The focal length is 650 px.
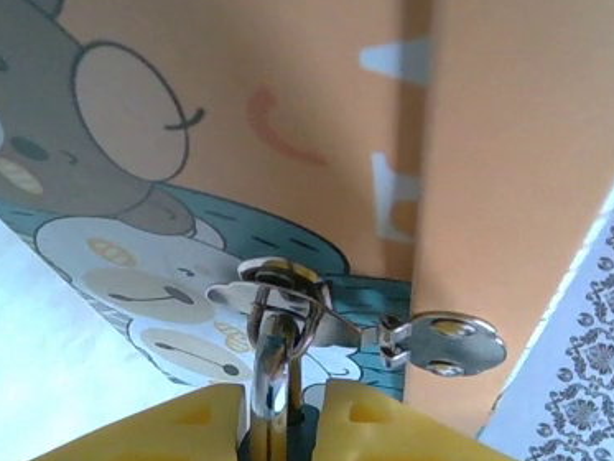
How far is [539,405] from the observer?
0.688m

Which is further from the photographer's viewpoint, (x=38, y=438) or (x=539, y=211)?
(x=38, y=438)

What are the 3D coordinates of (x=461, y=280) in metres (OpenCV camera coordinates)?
(0.017, 0.005, 0.073)

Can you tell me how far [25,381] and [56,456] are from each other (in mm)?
98

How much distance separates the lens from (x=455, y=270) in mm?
71

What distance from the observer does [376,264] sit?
0.075m

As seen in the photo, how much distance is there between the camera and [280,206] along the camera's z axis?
0.070 metres

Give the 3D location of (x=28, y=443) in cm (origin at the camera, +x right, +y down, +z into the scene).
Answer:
(-7.3, 5.6, 16.9)

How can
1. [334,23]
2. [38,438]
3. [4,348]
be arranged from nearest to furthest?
1. [334,23]
2. [4,348]
3. [38,438]

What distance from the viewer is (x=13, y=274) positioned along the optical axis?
140mm

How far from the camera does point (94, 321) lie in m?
0.177

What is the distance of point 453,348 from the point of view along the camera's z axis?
88 mm

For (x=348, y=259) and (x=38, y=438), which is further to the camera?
(x=38, y=438)

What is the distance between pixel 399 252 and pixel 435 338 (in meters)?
0.020

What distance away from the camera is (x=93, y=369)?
18.6 centimetres

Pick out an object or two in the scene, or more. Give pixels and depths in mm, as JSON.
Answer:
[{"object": "silver shackle", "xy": [279, 351], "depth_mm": 73}]

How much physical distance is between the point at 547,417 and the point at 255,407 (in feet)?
2.245
